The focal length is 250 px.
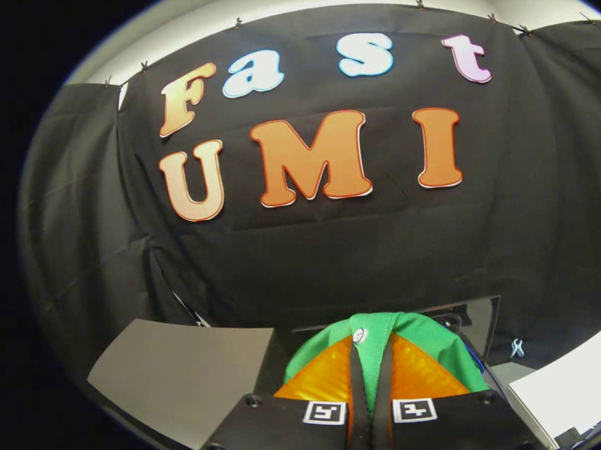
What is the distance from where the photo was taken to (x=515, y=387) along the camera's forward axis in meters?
0.269

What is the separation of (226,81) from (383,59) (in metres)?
0.601

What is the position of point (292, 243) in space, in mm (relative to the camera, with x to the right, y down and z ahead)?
(-29, 74, 899)

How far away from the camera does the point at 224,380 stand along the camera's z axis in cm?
28.6

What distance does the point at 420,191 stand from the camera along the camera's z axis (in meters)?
0.755

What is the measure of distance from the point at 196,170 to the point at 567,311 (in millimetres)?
1780

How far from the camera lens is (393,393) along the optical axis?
0.225 feet

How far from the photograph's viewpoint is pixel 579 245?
49.1cm

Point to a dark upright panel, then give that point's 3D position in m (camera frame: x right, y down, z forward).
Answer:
(478, 316), at (0.315, 0.197, 0.334)

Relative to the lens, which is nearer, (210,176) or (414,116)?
(414,116)

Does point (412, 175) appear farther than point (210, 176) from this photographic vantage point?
No

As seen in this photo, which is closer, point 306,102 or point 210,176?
point 306,102

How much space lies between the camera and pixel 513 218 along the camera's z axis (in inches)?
26.71

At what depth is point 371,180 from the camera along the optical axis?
782 mm

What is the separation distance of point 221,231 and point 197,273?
33.4 centimetres

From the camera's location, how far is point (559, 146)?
1.698ft

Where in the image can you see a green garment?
[411, 335]

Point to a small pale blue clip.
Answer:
(517, 347)

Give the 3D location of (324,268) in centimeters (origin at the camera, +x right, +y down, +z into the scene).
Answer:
(8.6, 18.5, 90.2)

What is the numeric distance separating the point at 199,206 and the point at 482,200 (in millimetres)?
1084
